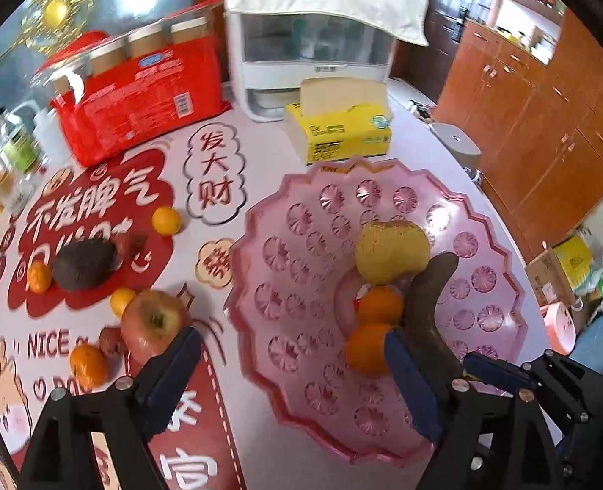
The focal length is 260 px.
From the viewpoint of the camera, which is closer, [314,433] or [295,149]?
[314,433]

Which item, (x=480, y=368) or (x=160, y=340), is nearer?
(x=480, y=368)

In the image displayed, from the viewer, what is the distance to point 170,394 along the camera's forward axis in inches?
2.93

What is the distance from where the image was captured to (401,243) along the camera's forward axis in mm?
209

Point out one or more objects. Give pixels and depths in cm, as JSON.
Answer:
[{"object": "red package", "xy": [138, 97], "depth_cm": 29.2}, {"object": "red apple", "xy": [154, 319], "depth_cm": 17.1}, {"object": "dark banana", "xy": [430, 308], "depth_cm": 21.4}]

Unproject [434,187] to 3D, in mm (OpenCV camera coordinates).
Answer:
(148, -65, 258)

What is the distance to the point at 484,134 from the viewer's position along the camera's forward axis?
133.9 centimetres

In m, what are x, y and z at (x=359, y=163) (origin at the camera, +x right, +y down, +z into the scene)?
(0.061, -0.085, 0.257)

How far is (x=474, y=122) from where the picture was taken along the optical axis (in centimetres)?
138.7

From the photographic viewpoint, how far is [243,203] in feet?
0.994

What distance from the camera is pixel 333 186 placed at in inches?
10.03

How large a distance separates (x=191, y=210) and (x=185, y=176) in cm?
6.6

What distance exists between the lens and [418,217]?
0.268m

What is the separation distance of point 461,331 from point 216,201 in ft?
1.009

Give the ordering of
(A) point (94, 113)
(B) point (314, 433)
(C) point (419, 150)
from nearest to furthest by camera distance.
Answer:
(B) point (314, 433) < (A) point (94, 113) < (C) point (419, 150)

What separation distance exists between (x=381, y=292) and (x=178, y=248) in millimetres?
213

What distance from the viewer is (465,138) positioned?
1077mm

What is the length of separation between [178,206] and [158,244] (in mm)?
57
